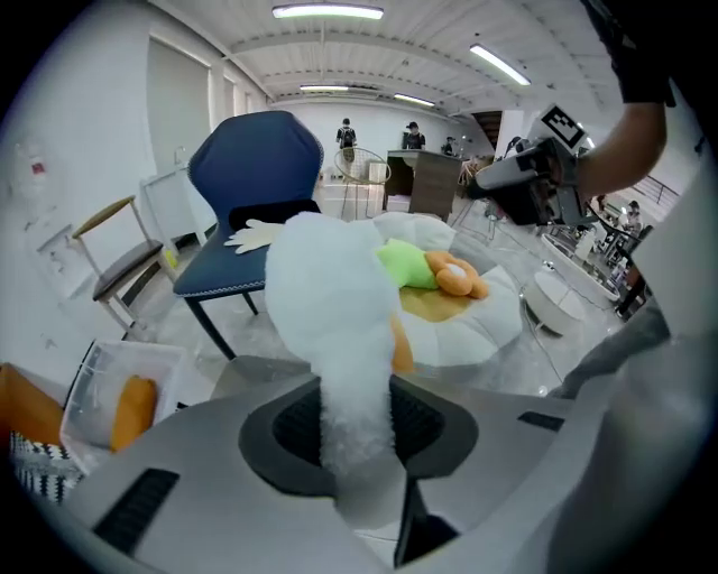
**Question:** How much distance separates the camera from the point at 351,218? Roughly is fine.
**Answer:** about 183 cm

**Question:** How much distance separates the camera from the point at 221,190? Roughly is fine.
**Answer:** about 43 cm

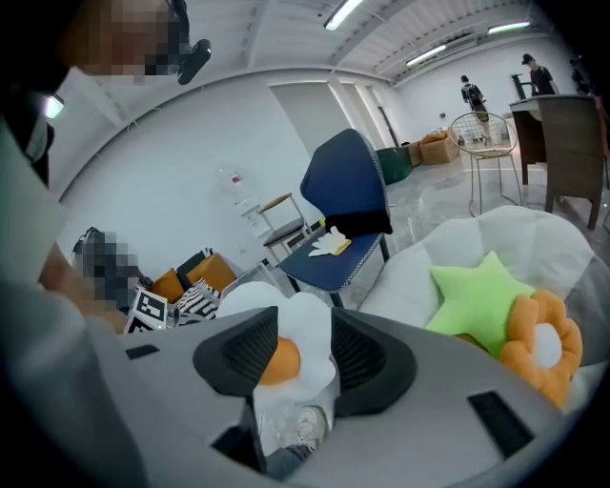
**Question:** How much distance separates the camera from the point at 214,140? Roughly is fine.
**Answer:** about 140 cm

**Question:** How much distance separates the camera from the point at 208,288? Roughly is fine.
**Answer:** about 105 cm

